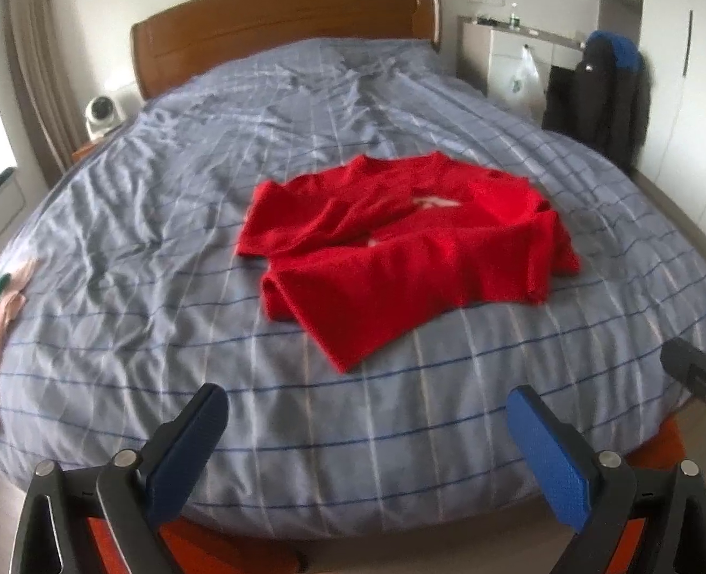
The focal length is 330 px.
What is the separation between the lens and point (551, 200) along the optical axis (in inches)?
17.66

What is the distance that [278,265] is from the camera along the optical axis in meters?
0.356

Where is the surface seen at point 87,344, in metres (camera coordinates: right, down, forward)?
(-0.318, 0.065, 0.300)

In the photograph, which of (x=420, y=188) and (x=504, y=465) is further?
(x=420, y=188)

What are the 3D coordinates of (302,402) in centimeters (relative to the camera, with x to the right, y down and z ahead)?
(-4.2, 9.5, 26.2)

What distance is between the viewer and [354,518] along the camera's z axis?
0.727 feet

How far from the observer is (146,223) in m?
0.461

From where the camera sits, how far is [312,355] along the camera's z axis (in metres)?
0.288

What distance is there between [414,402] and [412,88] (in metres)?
1.031

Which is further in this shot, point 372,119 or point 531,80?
point 531,80

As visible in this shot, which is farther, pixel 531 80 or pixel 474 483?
pixel 531 80

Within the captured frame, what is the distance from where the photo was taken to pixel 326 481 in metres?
0.229

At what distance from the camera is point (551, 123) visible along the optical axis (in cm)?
156.4

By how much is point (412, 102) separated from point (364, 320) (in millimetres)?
765

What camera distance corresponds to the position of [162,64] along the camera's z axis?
135.9cm

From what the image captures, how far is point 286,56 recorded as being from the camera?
123.6 cm

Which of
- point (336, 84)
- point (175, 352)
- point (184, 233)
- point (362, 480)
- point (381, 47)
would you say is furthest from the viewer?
point (381, 47)

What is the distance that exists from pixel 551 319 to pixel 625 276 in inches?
6.16

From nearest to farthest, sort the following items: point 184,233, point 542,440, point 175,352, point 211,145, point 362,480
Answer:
point 542,440 < point 362,480 < point 175,352 < point 184,233 < point 211,145

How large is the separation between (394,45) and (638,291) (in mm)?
1604

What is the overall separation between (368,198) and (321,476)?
333 mm

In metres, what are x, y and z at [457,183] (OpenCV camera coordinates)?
(0.156, -0.155, 0.465)

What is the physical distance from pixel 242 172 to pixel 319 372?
42.2 centimetres
